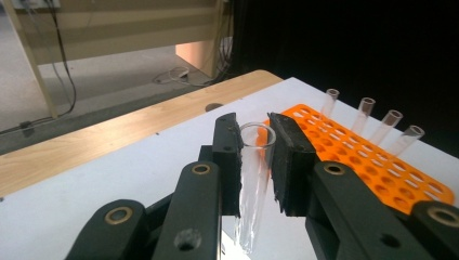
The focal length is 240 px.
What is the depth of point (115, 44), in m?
1.394
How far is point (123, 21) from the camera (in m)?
1.349
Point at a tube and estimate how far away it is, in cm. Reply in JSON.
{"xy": [394, 116], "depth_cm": 29.9}
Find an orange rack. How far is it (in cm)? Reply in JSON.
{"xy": [402, 186], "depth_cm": 29.4}
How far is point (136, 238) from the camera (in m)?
0.057
